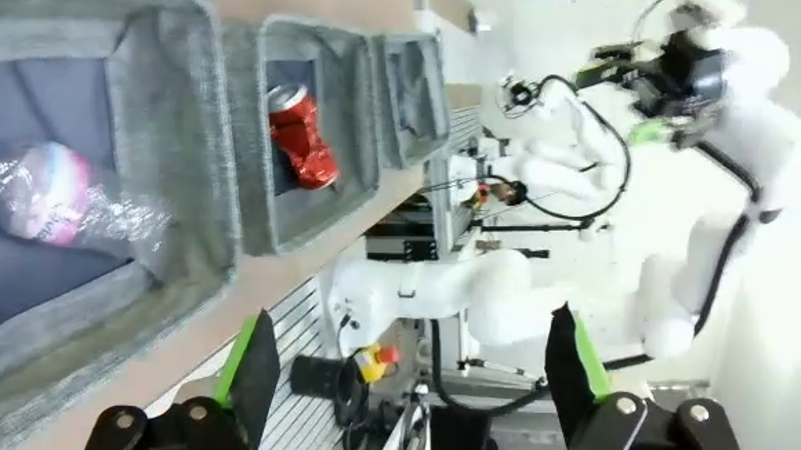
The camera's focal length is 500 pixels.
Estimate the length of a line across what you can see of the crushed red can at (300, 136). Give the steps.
Physical size ≈ 5.0 cm
Edges: (277, 144), (318, 130)
Size in the image = √((318 - 277)² + (144 - 130)²) = 43 px
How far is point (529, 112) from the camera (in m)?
1.97
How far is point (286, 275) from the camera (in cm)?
60.1
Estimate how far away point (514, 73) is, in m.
3.60
